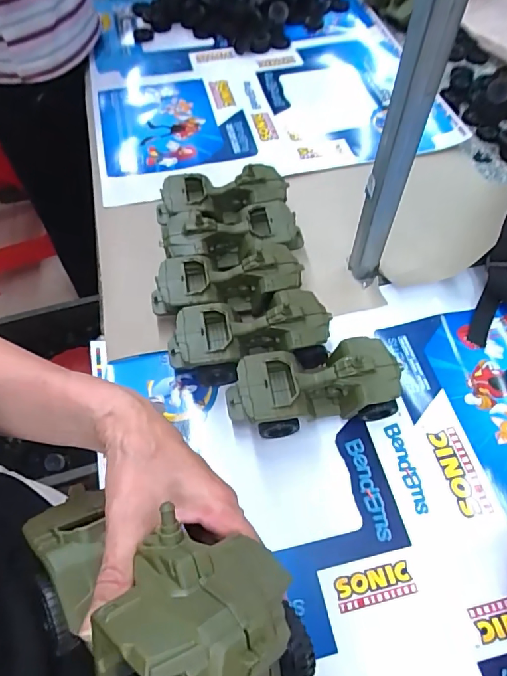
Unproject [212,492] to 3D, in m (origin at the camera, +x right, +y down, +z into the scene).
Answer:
(-0.022, 0.085, 0.251)

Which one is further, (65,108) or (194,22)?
(194,22)

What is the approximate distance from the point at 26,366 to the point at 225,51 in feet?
3.035

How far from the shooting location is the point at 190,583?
0.640 feet

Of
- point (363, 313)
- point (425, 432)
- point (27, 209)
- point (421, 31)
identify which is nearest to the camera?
point (421, 31)

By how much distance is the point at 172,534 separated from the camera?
8.25 inches

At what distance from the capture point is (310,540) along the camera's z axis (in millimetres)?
472

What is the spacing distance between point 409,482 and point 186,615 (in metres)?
0.372

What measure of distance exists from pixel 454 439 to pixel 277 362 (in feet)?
0.725

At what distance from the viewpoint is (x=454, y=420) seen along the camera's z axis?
0.533m

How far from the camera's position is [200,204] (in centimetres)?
63.2

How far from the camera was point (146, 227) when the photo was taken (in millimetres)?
730

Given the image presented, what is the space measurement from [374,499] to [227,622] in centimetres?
34.7

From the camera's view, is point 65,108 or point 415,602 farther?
point 65,108

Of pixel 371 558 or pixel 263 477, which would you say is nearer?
pixel 371 558

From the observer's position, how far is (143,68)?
948 mm

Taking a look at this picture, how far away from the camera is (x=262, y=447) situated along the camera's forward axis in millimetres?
531

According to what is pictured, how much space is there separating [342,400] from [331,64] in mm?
755

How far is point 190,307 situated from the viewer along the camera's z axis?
0.540 m

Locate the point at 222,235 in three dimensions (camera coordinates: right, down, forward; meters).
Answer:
(-0.041, -0.137, 0.609)

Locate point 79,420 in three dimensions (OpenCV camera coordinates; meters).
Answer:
(-0.107, 0.051, 0.282)

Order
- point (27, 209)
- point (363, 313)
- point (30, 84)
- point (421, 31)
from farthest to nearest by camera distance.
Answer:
point (27, 209)
point (30, 84)
point (363, 313)
point (421, 31)

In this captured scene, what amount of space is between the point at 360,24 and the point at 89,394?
113.8 centimetres
